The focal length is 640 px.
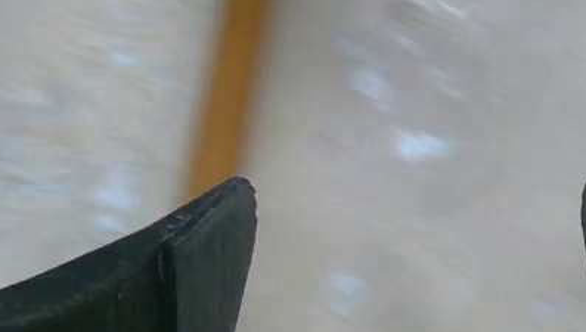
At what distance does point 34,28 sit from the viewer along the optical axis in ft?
1.050

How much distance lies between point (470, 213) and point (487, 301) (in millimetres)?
38

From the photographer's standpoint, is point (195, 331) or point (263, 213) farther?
point (263, 213)

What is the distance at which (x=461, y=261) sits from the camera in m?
0.269

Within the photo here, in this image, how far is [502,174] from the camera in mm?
268

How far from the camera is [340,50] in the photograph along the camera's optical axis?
28.8 centimetres

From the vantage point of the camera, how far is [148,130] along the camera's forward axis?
304 millimetres

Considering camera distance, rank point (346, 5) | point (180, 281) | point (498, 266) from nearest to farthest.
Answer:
point (180, 281), point (498, 266), point (346, 5)

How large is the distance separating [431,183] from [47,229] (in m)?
0.170

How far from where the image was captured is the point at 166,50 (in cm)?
30.5

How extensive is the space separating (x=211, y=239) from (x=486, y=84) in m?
0.184

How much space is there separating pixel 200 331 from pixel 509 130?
190 mm

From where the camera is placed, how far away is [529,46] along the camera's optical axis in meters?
0.269

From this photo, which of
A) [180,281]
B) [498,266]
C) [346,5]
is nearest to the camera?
[180,281]

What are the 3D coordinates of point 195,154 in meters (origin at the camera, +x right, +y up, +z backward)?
(-0.041, 0.006, -0.299)

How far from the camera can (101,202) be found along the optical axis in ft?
1.004

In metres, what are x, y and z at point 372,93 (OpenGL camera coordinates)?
(0.036, 0.032, -0.283)

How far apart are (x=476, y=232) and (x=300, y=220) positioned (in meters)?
0.076

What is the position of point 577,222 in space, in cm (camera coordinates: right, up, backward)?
(12.1, -2.5, -25.9)

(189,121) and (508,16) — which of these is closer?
(508,16)

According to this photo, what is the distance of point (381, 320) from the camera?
0.275 metres
